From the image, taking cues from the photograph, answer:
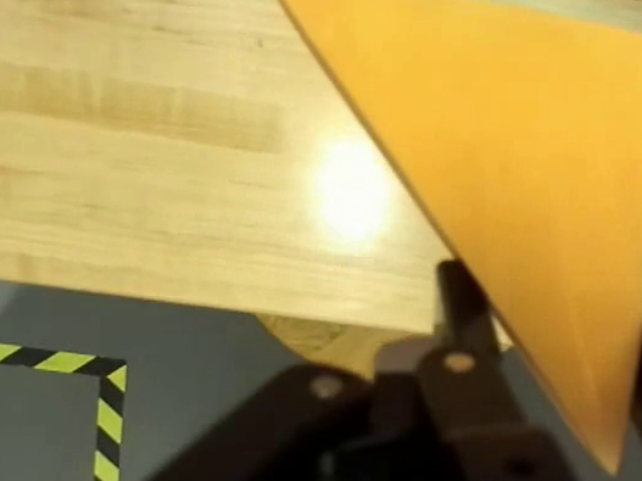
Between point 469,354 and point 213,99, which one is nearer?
point 469,354

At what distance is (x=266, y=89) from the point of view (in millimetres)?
421

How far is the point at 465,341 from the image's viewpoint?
5.28 inches

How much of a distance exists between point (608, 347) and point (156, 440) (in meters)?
1.86

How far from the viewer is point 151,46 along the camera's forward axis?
0.41 meters

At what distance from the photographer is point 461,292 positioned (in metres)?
0.15

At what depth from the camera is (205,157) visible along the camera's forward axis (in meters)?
0.44

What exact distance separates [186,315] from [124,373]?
193mm

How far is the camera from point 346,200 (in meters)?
0.45

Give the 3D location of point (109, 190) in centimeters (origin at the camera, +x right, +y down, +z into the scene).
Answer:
(-10.3, -2.5, 45.0)

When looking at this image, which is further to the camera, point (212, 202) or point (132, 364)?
point (132, 364)

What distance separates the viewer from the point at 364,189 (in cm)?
44.7

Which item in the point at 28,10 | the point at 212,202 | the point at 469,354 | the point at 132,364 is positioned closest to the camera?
the point at 469,354

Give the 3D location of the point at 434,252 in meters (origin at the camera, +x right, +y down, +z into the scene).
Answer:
(0.060, 0.006, 0.465)

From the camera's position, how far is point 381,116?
5.40 inches

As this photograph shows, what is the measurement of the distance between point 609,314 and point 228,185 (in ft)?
1.07

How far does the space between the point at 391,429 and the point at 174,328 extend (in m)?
1.68

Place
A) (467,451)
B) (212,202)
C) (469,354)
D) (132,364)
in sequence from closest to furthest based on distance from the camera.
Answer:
(467,451) < (469,354) < (212,202) < (132,364)

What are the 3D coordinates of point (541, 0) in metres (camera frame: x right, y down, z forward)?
(0.100, -0.108, 0.395)

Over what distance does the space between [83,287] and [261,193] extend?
0.11 m

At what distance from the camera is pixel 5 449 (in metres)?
1.94

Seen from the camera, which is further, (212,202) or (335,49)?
(212,202)

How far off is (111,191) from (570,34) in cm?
34.4
